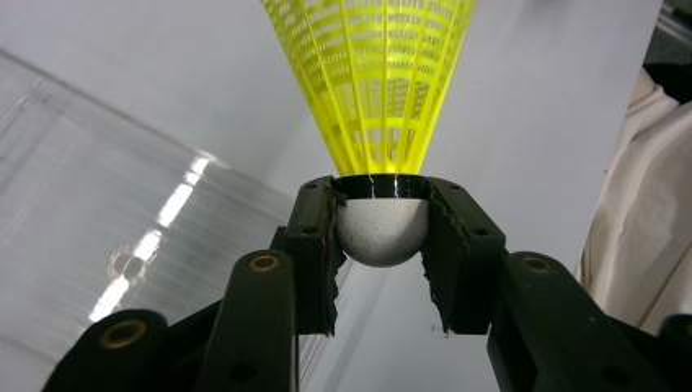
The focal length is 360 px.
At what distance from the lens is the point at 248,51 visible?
27.8 cm

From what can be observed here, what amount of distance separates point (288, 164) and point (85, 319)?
16.7cm

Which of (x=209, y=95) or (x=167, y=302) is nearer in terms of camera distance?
(x=167, y=302)

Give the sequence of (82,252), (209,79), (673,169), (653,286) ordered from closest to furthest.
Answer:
1. (82,252)
2. (209,79)
3. (653,286)
4. (673,169)

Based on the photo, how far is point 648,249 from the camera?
308mm

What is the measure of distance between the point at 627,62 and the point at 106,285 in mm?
469

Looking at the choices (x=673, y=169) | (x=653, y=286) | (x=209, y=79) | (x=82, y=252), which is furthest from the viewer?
(x=673, y=169)

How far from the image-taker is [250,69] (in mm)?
275

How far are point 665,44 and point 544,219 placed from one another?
4.201 ft

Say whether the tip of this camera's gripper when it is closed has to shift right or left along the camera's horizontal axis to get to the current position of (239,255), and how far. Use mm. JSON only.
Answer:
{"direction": "left", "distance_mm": 84}

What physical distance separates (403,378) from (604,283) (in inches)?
8.27

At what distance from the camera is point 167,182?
250mm

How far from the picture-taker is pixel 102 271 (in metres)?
0.234

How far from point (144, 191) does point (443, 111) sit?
0.235 metres

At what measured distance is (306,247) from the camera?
0.247ft

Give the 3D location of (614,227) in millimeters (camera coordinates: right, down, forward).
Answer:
(248, 29, 325)

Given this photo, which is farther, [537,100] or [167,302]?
[537,100]

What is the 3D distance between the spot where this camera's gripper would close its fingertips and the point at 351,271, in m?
0.151

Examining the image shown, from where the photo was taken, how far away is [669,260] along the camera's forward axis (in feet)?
0.972

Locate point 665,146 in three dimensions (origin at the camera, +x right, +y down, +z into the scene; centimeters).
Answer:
(30.9, -4.9, 34.0)

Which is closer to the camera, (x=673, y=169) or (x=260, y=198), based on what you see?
(x=260, y=198)

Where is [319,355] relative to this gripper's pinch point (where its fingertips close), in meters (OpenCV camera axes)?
(-0.028, 0.102, 0.130)

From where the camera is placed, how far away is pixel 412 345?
0.254 metres

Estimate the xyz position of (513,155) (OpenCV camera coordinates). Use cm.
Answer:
(13.9, -3.4, 29.3)

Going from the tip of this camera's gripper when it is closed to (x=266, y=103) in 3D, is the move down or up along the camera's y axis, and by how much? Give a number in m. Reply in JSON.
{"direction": "up", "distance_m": 0.079}

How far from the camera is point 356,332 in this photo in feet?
0.820

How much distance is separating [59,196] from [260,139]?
0.141 metres
